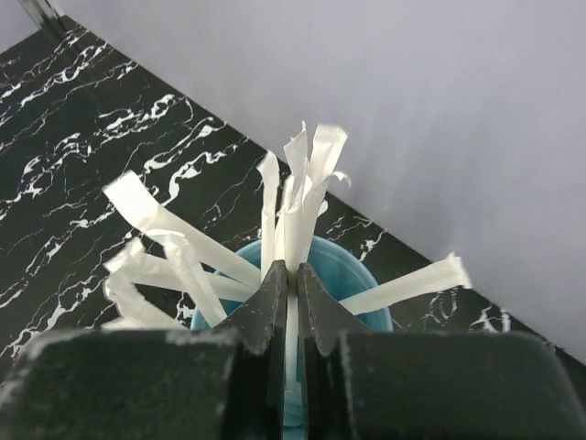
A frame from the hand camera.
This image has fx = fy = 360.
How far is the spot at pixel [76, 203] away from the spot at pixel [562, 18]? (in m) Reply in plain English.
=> Straight-line distance, the spot at pixel [76, 203] to the spot at pixel [562, 18]: 0.445 m.
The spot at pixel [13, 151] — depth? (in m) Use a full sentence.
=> The range from the camera to the spot at pixel [13, 151] is 0.440 m.
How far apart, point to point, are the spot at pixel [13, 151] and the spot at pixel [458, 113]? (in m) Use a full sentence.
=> The straight-line distance between the spot at pixel [13, 151] and the spot at pixel [458, 113] is 0.503 m.
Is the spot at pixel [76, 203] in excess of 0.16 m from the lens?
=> yes
